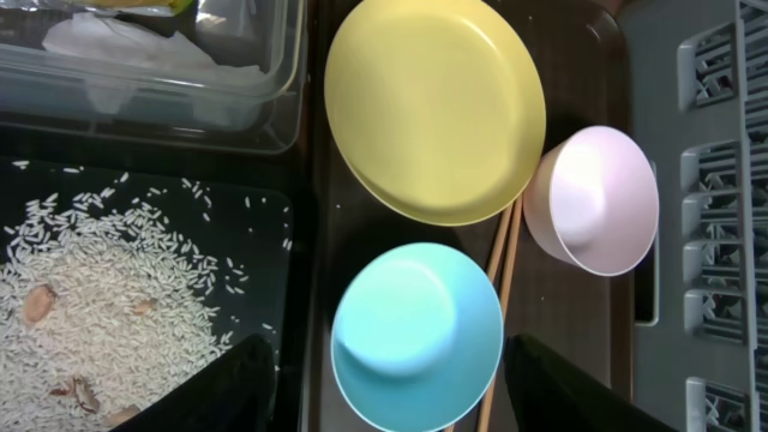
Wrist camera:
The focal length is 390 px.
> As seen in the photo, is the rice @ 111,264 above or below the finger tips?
above
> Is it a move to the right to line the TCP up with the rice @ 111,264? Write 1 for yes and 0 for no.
0
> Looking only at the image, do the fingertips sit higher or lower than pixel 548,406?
higher
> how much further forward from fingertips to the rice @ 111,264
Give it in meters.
0.122 m
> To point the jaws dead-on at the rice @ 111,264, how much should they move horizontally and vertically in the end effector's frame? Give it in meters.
left by 0.163 m / down by 0.054 m
